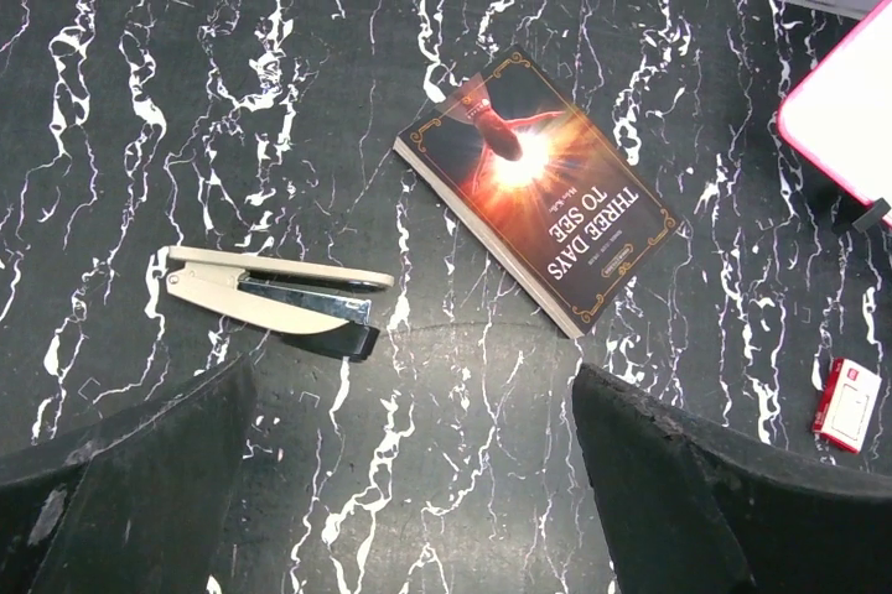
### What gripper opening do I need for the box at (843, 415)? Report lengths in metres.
The box at (843, 415): about 0.045 metres.

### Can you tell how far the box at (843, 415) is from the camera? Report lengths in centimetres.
The camera is 44.9 centimetres from the box at (843, 415).

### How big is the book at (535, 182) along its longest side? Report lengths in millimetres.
Roughly 207 millimetres.

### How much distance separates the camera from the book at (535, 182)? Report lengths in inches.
Maybe 16.9 inches.

